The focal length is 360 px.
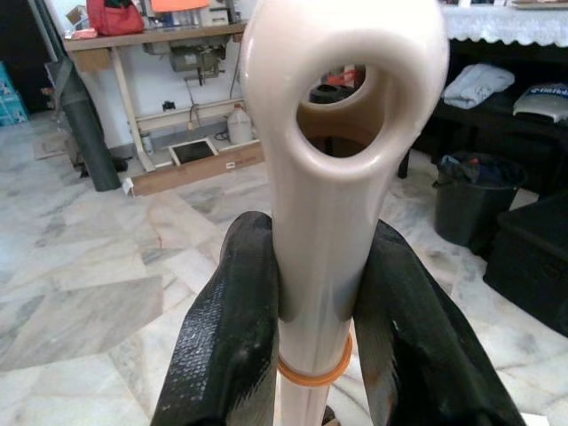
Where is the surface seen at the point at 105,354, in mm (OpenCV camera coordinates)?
(-495, 387, 971)

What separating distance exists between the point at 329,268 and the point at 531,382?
102.6 cm

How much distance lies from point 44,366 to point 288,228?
45.82 inches

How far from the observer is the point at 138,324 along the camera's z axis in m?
1.05

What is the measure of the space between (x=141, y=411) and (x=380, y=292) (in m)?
0.96

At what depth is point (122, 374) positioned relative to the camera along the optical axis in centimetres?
92.1

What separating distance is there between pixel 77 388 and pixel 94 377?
0.04 metres

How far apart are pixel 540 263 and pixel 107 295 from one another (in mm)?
1253

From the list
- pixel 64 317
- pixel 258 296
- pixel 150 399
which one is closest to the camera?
pixel 258 296

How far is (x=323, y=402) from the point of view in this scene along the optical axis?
135 mm

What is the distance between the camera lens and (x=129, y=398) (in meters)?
0.87

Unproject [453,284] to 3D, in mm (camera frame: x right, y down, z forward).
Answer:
(505, 225, 1111)

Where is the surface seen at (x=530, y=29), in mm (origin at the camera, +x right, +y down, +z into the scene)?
(760, -572, 1151)

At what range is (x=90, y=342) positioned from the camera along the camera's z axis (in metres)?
1.01

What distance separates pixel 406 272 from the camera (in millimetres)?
72

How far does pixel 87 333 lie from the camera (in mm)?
1031

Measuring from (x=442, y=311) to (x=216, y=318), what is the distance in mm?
39

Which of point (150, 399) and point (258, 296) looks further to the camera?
point (150, 399)

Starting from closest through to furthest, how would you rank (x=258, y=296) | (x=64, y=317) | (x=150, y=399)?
(x=258, y=296)
(x=150, y=399)
(x=64, y=317)

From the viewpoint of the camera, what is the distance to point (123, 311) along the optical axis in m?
1.09

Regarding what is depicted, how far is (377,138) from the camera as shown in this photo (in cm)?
6.2

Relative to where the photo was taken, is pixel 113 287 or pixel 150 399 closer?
pixel 150 399

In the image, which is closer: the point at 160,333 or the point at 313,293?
the point at 313,293
